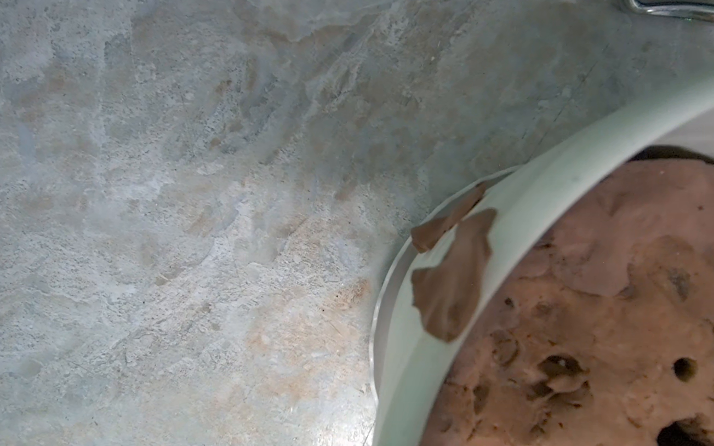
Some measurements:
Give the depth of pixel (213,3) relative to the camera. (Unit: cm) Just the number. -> 25
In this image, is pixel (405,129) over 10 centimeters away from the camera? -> Yes
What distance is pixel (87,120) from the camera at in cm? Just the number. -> 26
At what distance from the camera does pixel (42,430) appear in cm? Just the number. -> 26
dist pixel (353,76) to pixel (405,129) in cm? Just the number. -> 5
